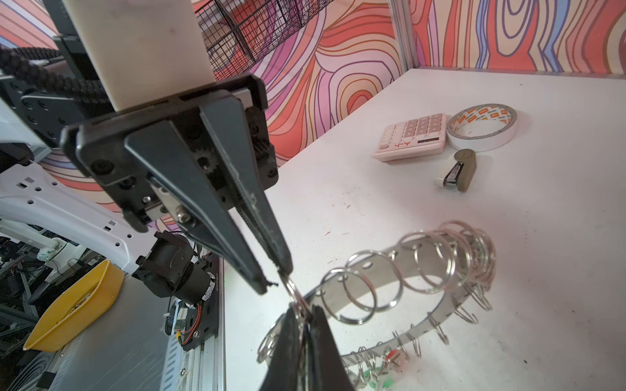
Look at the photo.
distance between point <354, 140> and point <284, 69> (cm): 27
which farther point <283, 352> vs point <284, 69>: point <284, 69>
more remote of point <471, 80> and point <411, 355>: point <471, 80>
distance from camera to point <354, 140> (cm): 56
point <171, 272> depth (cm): 37
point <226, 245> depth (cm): 8
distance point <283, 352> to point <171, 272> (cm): 38
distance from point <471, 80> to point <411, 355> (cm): 54
